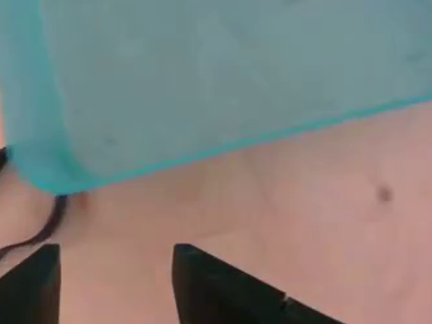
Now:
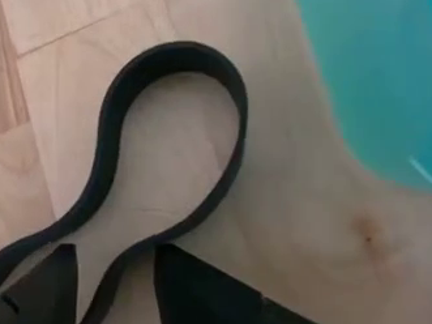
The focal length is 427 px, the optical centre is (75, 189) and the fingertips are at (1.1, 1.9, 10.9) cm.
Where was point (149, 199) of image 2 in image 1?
[6, 210]
